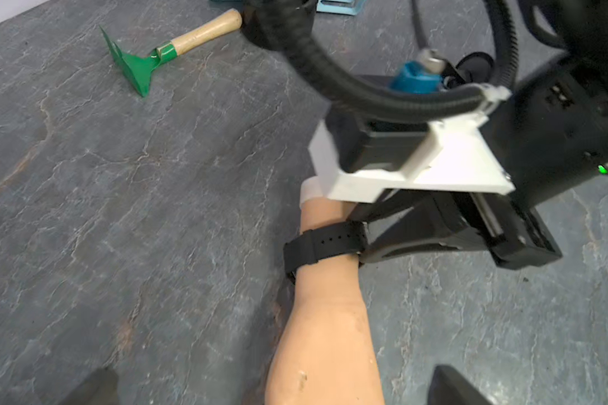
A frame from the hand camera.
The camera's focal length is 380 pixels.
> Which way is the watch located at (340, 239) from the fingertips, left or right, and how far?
Roughly 5.3 cm right.
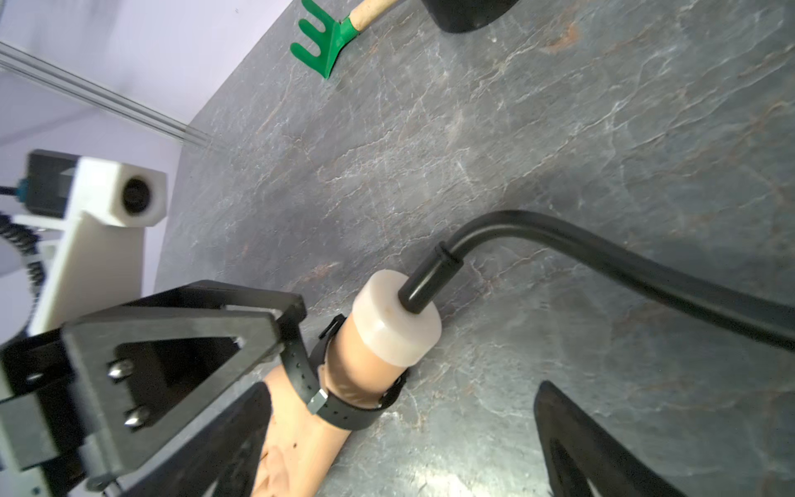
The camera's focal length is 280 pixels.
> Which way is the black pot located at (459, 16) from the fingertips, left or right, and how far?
Roughly 4.2 cm right.
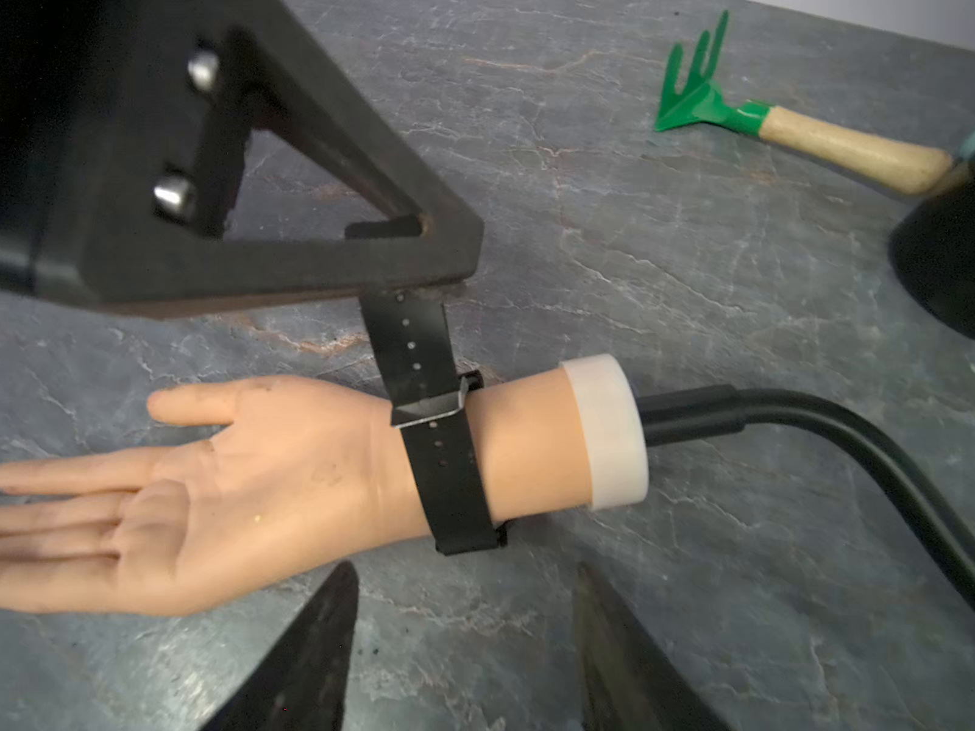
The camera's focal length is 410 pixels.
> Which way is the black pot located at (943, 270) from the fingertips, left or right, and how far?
Roughly 22.3 cm right.
